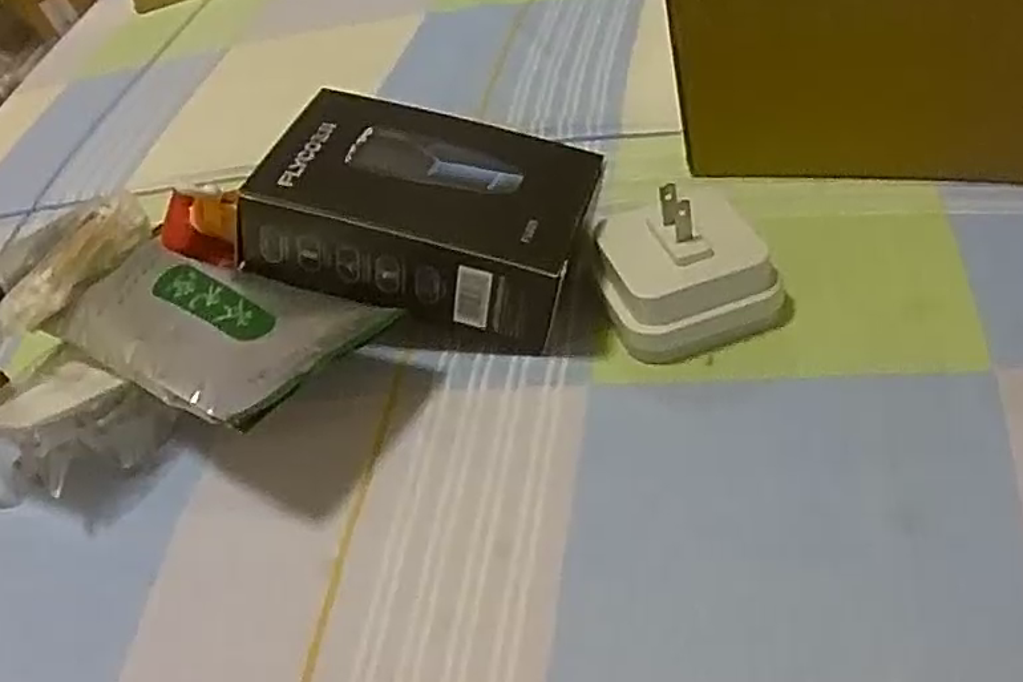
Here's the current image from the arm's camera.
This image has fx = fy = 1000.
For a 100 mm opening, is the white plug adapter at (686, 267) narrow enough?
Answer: Yes
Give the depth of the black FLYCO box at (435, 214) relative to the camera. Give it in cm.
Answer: Maybe 35.1 cm.
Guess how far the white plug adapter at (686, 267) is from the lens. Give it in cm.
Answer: Roughly 35.1 cm.
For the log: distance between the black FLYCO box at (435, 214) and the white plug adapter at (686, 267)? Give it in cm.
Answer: That's roughly 9.2 cm.
